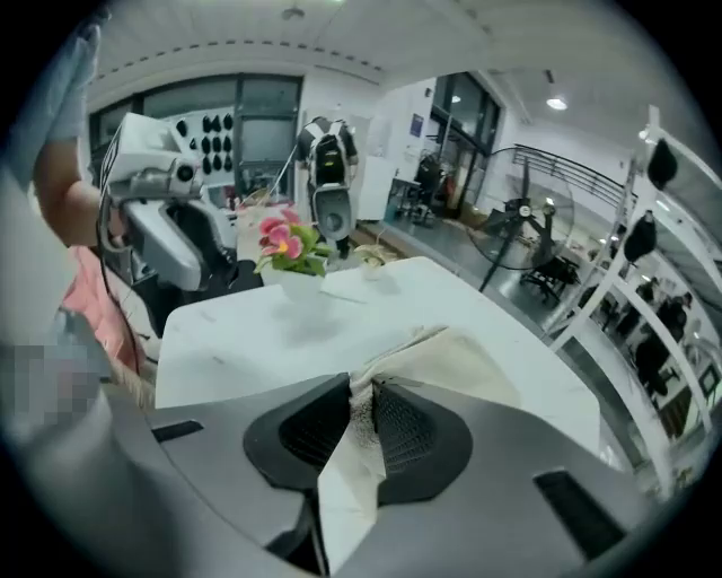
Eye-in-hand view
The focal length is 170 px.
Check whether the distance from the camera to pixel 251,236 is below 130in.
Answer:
Yes
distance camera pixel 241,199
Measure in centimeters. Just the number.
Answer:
222.2
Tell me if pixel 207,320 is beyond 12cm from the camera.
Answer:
Yes
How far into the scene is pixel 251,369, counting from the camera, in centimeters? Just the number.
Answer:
18.5
